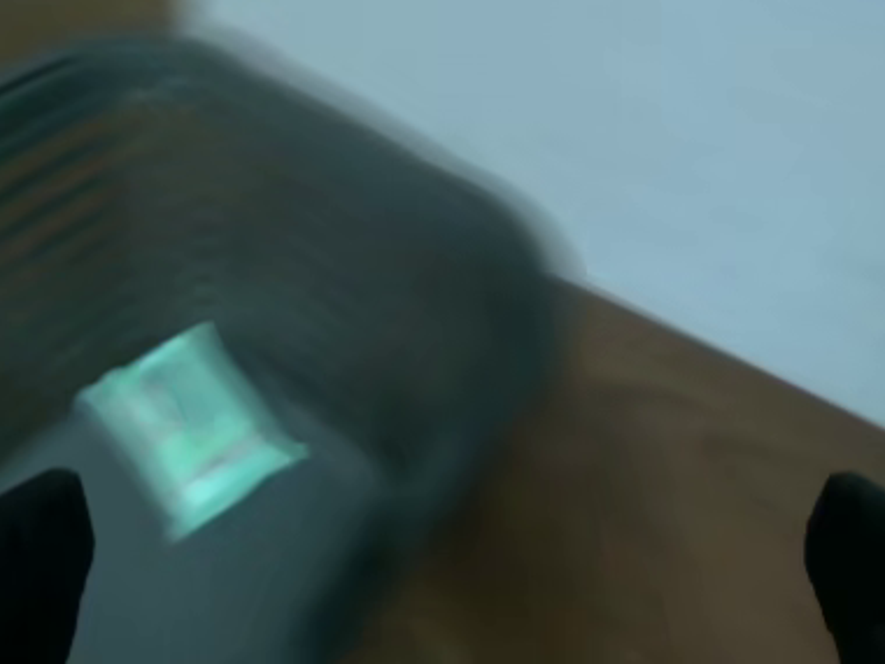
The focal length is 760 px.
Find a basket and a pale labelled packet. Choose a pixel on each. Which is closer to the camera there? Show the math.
Basket: at (345, 292), depth ≈ 44.7 cm
Pale labelled packet: at (180, 434), depth ≈ 49.8 cm
Depths: 44.7 < 49.8
Answer: basket
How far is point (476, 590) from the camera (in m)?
0.510
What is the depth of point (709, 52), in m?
0.523
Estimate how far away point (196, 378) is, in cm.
52.3
